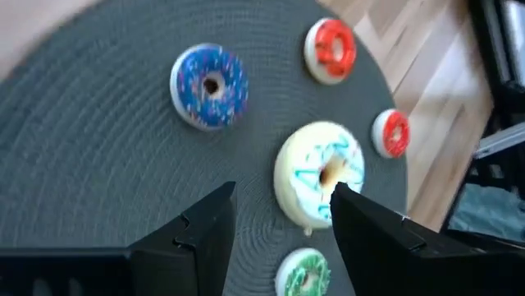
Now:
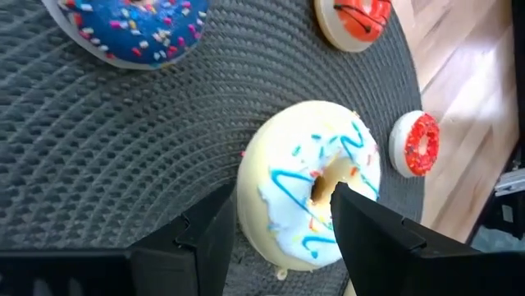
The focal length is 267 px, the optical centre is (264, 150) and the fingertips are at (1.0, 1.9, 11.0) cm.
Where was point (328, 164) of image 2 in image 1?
[327, 161]
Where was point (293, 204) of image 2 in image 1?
[309, 188]
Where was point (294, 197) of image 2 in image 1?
[309, 185]
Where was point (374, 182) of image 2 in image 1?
[359, 168]
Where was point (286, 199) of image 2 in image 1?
[305, 186]
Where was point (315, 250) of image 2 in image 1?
[326, 213]
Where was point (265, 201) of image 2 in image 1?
[293, 188]
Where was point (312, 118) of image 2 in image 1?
[314, 136]
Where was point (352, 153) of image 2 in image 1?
[341, 152]
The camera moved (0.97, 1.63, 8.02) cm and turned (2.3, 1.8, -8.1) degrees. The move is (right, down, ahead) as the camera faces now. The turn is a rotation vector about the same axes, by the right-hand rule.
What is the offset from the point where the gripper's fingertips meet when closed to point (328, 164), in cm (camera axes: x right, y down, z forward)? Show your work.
In image 1: (327, 161)
Lens distortion: small
Without the rotation = (327, 161) rotated by (-2.3, -1.8, 8.1) degrees = (315, 180)
Disparity in y = 180 - 164 = 16 px
Pixels from centre = 180 - 150 = 30 px
Depth = (focal length × move down - pixels from centre × move ahead) / disparity = (267 × 1.63 - 30 × 8.02) / 16 = (435.21 - 240.6) / 16 = 194.61 / 16 = 12.2 cm
Right of the camera = (x - centre x) × depth / focal length = (328 - 264) × 12.2 / 267 = 2.9 cm
Down from the camera = (y - centre y) × depth / focal length = (164 - 150) × 12.2 / 267 = 0.6 cm
From the fingertips = (right, down, depth) - fingertips = (2.9, 0.6, 12.2) - (1.0, 1.9, 11.0) = (1.9, -1.3, 1.2) cm
Would closing now pinch that exact spot? no
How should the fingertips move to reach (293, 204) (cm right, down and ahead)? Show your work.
In image 1: (309, 188)
Lens distortion: small
Without the rotation = (309, 188) rotated by (-2.3, -1.8, 8.1) degrees = (294, 204)
Disparity in x = 294 - 293 = 1 px, too small to triangulate
Depth ≈ 11.2 cm
Right of the camera = (x - centre x) × depth / focal length = (293 - 264) × 11.2 / 267 = 1.2 cm
Down from the camera = (y - centre y) × depth / focal length = (204 - 150) × 11.2 / 267 = 2.3 cm
From the fingertips = (right, down, depth) - fingertips = (1.2, 2.3, 11.2) - (1.0, 1.9, 11.0) = (0.2, 0.4, 0.2) cm
Would closing now pinch that exact spot? yes
